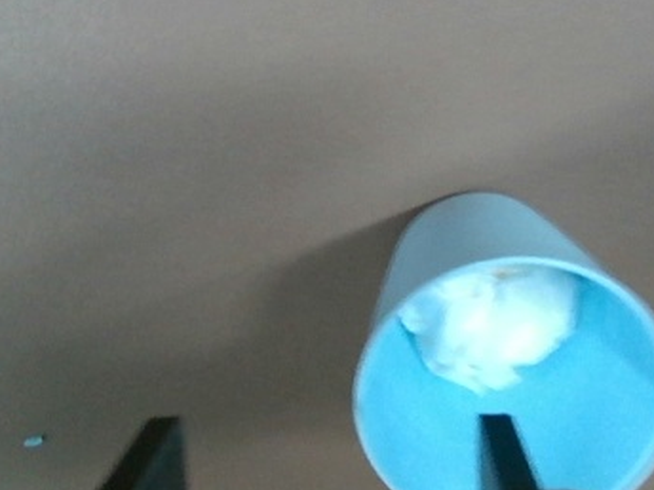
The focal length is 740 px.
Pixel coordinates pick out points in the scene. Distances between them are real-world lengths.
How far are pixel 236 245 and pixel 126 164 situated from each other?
45mm

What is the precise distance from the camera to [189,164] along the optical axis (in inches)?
9.56

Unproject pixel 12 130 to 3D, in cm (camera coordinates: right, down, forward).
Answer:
(-10.2, -3.8, 24.4)

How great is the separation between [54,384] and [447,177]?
0.523 feet

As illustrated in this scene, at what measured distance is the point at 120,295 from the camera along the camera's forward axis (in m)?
0.262

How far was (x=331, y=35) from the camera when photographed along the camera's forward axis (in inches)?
8.81

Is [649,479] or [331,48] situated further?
[649,479]

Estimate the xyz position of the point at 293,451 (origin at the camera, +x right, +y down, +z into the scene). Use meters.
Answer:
(-0.012, 0.075, 0.280)

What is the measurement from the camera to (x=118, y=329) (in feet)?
0.876

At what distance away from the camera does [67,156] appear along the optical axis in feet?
0.806

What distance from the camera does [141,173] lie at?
24.5cm

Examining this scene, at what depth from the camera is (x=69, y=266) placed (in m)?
0.260

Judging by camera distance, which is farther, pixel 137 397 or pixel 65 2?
pixel 137 397

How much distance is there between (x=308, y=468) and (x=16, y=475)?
0.362ft

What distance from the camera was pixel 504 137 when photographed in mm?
233

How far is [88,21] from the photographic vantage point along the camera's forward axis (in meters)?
0.229

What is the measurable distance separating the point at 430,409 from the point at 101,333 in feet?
0.402

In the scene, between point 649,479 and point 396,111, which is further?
point 649,479

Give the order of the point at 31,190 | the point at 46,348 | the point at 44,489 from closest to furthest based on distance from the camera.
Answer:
1. the point at 31,190
2. the point at 46,348
3. the point at 44,489

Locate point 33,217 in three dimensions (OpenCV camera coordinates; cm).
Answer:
(-9.8, -1.0, 25.4)

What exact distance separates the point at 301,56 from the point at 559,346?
120mm

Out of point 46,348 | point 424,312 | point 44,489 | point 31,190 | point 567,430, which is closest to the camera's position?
point 567,430

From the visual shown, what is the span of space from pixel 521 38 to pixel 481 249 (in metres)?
0.081
